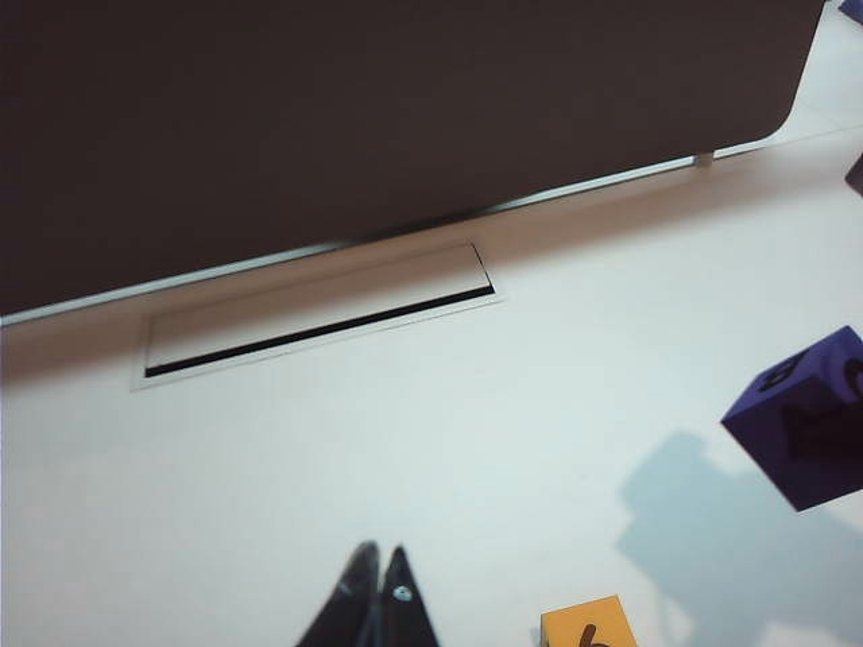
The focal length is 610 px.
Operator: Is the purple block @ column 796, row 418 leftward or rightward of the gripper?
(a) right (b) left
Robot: a
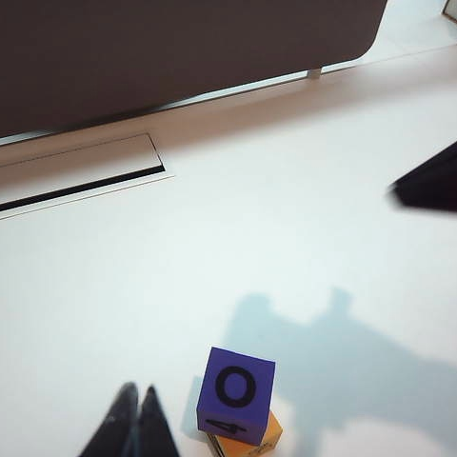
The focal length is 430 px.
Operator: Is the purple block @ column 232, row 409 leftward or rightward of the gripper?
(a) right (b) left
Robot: a
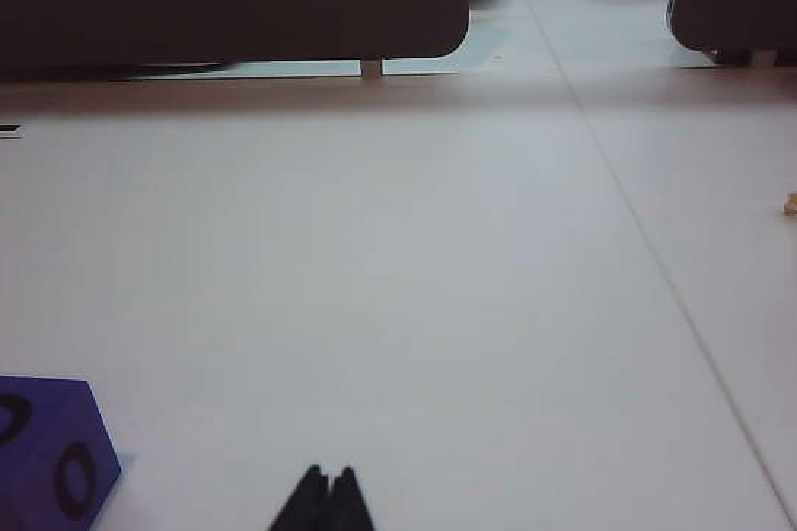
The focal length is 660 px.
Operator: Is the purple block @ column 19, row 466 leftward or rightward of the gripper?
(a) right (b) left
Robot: b
